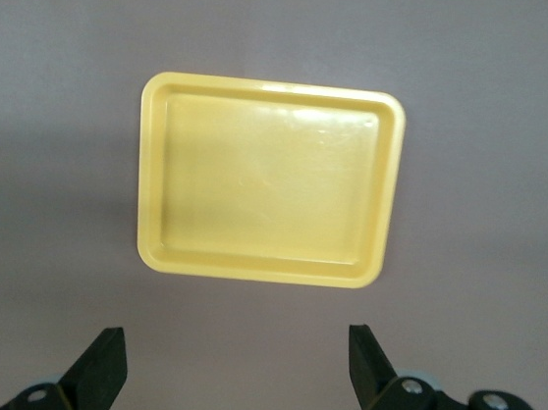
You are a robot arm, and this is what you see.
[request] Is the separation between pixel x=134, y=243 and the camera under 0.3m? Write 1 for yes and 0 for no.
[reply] 0
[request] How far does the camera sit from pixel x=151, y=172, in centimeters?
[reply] 49.6cm
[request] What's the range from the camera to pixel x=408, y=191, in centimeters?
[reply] 53.1cm
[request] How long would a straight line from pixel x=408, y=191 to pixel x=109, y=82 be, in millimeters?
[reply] 429mm
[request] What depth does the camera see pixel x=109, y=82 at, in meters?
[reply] 0.487m
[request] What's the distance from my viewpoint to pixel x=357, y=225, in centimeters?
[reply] 54.3cm
